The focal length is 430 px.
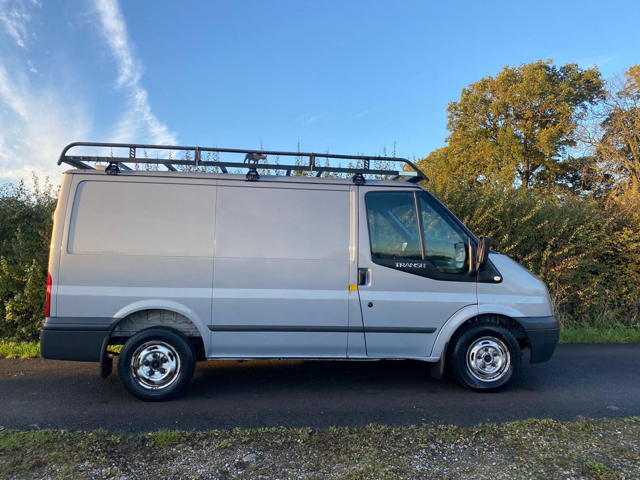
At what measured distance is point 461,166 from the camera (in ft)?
81.8

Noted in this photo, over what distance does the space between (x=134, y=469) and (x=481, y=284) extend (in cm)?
355

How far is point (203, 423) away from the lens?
3.82 m

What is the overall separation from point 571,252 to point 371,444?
6.55 meters

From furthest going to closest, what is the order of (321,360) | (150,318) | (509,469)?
(321,360) > (150,318) > (509,469)

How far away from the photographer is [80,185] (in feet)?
14.6

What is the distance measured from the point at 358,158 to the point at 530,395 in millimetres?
3096

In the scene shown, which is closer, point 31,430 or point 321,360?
point 31,430

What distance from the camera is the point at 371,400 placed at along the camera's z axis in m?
4.42

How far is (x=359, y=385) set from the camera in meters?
4.91

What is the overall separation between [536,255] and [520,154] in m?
17.0

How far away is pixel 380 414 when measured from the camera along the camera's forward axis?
4.04 m

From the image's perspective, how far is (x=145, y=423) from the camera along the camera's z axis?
3.82 meters

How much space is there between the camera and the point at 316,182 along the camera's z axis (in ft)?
15.2

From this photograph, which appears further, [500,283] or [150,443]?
[500,283]

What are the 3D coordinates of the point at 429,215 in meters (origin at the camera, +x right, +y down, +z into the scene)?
(1.17, -0.27, 4.65)

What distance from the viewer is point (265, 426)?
3760 mm

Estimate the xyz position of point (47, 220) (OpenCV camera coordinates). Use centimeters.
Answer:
(-438, -31, 693)

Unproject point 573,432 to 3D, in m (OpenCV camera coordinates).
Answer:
(2.10, 1.59, 3.57)

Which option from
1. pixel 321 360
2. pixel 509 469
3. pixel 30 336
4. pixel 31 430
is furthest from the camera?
pixel 30 336

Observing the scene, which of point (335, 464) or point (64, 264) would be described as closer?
point (335, 464)

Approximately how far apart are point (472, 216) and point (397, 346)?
178 inches

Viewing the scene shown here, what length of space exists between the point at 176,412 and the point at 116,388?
1087 millimetres
